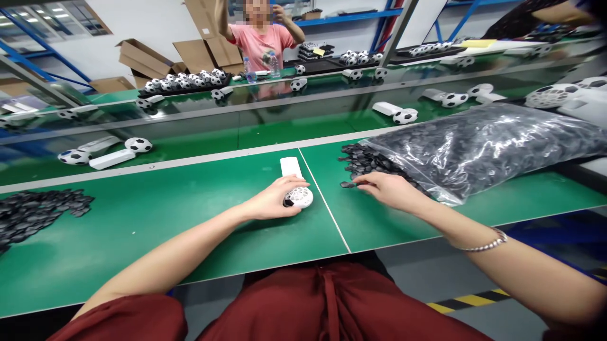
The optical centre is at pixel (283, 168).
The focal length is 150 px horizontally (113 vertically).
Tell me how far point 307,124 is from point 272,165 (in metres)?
1.108

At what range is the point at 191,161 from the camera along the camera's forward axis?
438mm

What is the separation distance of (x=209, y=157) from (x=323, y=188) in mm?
344

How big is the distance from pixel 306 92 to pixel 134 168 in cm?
113.3

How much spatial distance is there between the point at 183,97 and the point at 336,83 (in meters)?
1.005

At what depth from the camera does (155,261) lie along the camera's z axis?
0.202 meters

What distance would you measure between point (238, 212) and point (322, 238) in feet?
0.574

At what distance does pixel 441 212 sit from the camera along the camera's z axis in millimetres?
208

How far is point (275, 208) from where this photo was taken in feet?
0.805

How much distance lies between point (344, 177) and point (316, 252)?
21.7 cm

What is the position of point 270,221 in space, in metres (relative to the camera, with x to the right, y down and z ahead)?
(-0.027, 0.144, 0.301)

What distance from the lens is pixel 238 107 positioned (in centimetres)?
137.5

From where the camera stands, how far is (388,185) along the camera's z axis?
250 mm

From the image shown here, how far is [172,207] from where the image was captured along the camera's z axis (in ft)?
1.218

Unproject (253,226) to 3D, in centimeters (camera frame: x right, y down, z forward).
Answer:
(-6.0, 15.6, 29.9)

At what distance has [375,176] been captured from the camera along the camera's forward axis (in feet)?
0.899

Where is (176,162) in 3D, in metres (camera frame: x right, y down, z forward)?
(-0.322, -0.025, 0.443)

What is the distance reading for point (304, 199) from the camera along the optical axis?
28.0 cm
